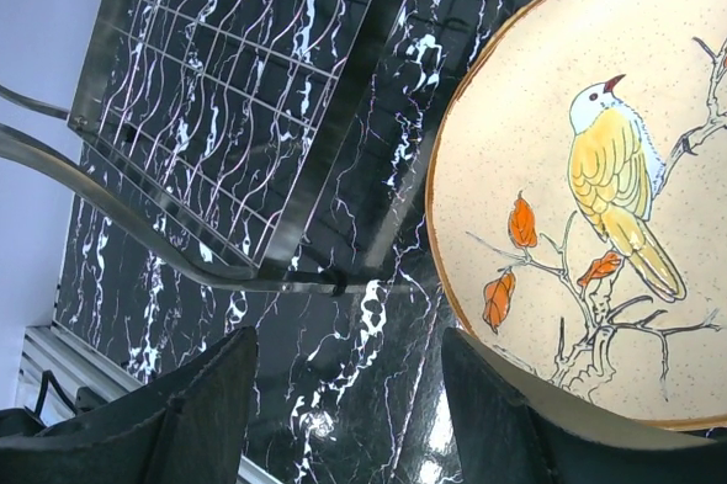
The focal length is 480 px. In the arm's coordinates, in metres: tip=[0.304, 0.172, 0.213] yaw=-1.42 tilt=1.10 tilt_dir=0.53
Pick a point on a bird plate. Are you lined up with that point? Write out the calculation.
Bird plate: at (585, 191)
Where the gripper would land if it went straight down: (535, 329)
Error right in the image ≈ 0.050 m
Error up in the image ≈ 0.063 m
Image right, in the arm's axes = (cos(yaw), sin(yaw)) = (cos(-1.42), sin(-1.42)) = (0.150, -0.989)
Image up, in the arm's axes = (-sin(yaw), cos(yaw)) = (0.989, 0.150)
Move = error right × image right + error up × image up = 0.050 × (0.150, -0.989) + 0.063 × (0.989, 0.150) = (0.070, -0.040) m
New position = tip + move = (0.304, 0.172) + (0.070, -0.040) = (0.374, 0.132) m
Distance to move = √(0.070² + (-0.040)²) = 0.081 m
Lined up (within 0.02 m)? 0.081 ≥ 0.02, so no
